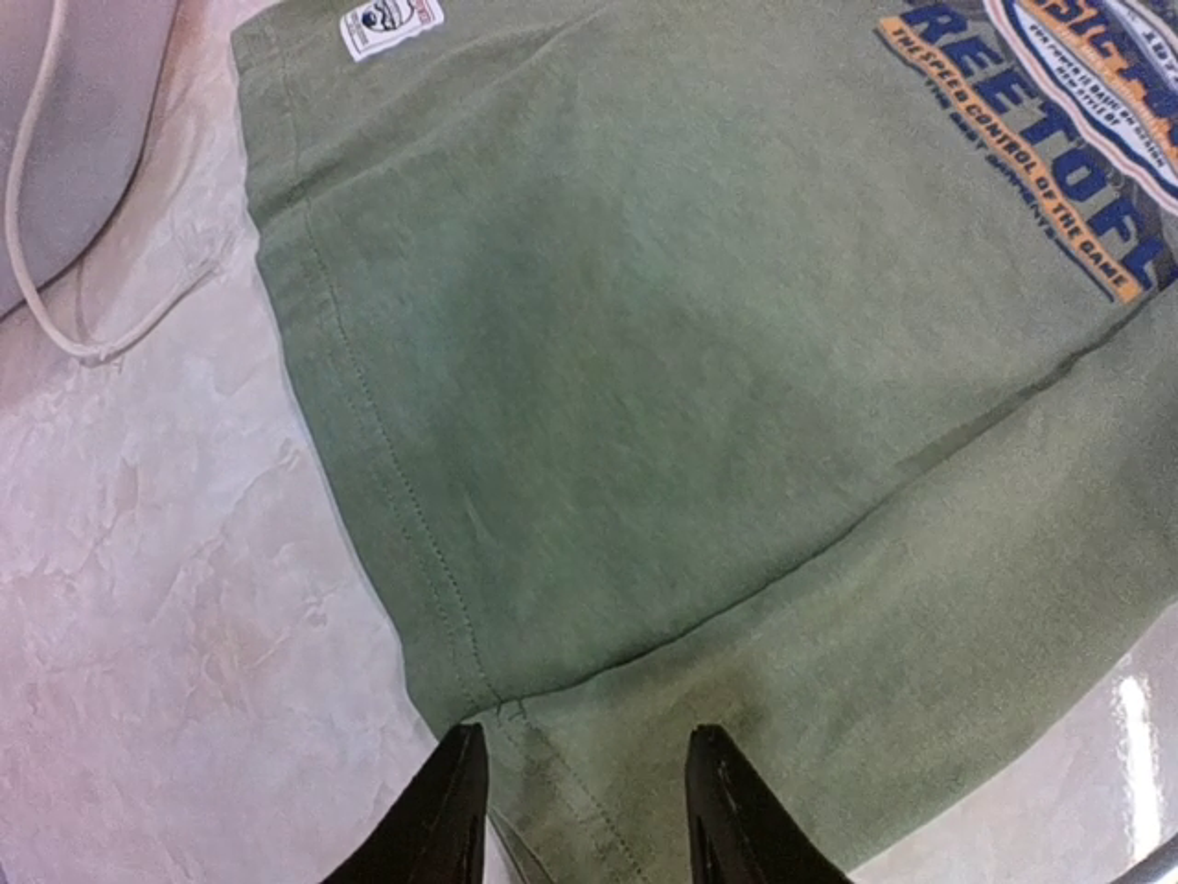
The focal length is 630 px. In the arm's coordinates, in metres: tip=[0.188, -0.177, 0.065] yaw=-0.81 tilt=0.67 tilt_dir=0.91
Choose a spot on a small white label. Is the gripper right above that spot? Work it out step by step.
Small white label: pixel (378, 26)
Where the gripper would land: (613, 692)
Gap right in the picture: about -0.097 m
Gap up in the picture: about 0.250 m
Picture right, in the arm's axes = (cos(yaw), sin(yaw)) = (cos(-0.81), sin(-0.81)) = (0.689, -0.724)
Picture up, in the arm's axes = (-sin(yaw), cos(yaw)) = (0.724, 0.689)
Move = gap right * picture right + gap up * picture up = -0.097 * (0.689, -0.724) + 0.250 * (0.724, 0.689) = (0.114, 0.242) m
Target = tip + move = (0.188, -0.177) + (0.114, 0.242) = (0.302, 0.065) m
Distance to move = sqrt(0.114^2 + 0.242^2) = 0.268 m
Lined up (within 0.02 m)? 0.268 >= 0.02, so no
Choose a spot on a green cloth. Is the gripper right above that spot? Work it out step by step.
Green cloth: pixel (722, 406)
Where the gripper would land: (613, 692)
Gap right in the picture: about 0.029 m
Gap up in the picture: about 0.074 m
Picture right, in the arm's axes = (cos(yaw), sin(yaw)) = (cos(-0.81), sin(-0.81)) = (0.689, -0.724)
Picture up, in the arm's axes = (-sin(yaw), cos(yaw)) = (0.724, 0.689)
Move = gap right * picture right + gap up * picture up = 0.029 * (0.689, -0.724) + 0.074 * (0.724, 0.689) = (0.074, 0.030) m
Target = tip + move = (0.188, -0.177) + (0.074, 0.030) = (0.262, -0.147) m
Distance to move = sqrt(0.074^2 + 0.030^2) = 0.080 m
Lined up (within 0.02 m)? 0.080 >= 0.02, so no
